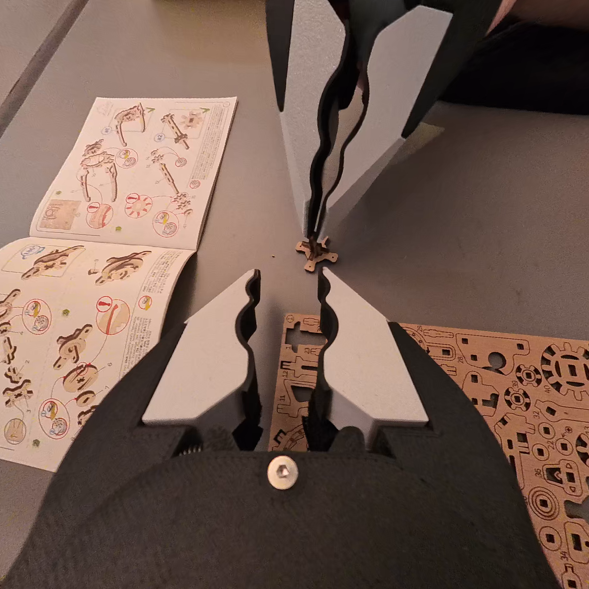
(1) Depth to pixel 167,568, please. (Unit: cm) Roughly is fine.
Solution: Somewhere near 4 cm.
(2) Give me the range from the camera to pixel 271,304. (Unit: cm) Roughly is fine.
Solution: Looks like 17 cm.
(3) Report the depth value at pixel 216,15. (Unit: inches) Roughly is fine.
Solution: 11 in.
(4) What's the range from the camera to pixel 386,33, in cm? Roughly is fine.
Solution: It's 10 cm away.
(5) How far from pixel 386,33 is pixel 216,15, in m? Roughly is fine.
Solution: Roughly 0.29 m in a straight line.
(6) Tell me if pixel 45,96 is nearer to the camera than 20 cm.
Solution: No.
